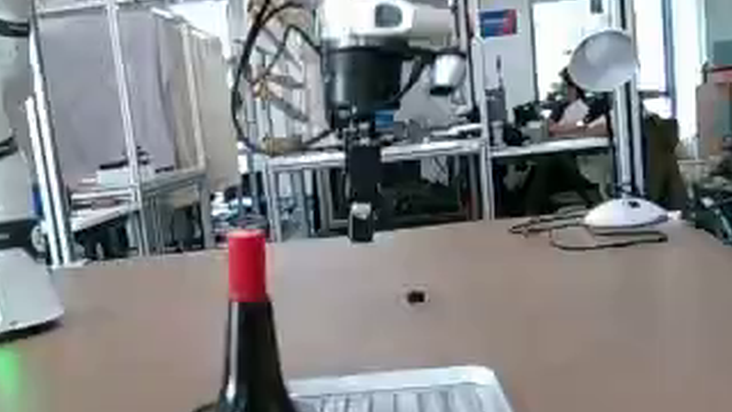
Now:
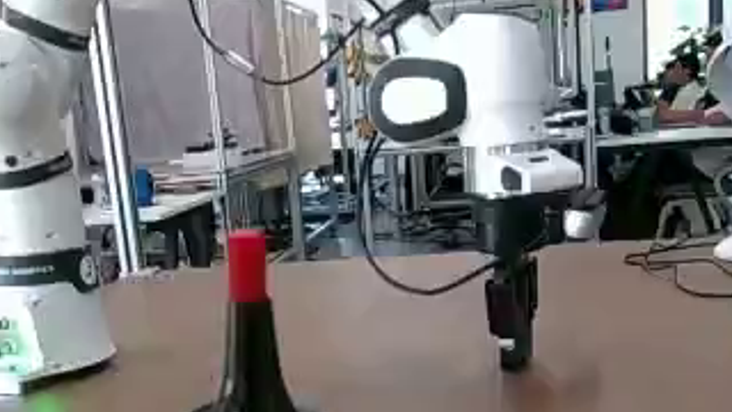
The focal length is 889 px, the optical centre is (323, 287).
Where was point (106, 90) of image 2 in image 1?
[34, 95]
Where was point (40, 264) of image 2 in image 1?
out of view
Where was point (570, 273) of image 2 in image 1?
[463, 242]
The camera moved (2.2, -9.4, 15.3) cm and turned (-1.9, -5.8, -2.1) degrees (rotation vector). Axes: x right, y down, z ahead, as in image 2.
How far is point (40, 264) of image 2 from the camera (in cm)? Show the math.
In image 1: out of view, so can't triangulate
Estimated depth ≈ 101.3 cm
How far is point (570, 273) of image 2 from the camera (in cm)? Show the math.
In image 1: (463, 242)
Lens distortion: small
Corrected for the turn = (463, 242) rotated by (1.9, 5.8, 2.1) degrees = (560, 218)
Parallax in y = 218 − 273 = -55 px
Pixels from centre = 218 − 287 = -69 px
Depth = (focal length × move down − pixels from centre × move ahead) / parallax = (889 × (-9.4) − (-69) × 15.3) / (-55) = (-8356.6 − (-1055.7)) / (-55) = -7300.9 / (-55) = 132.7 cm
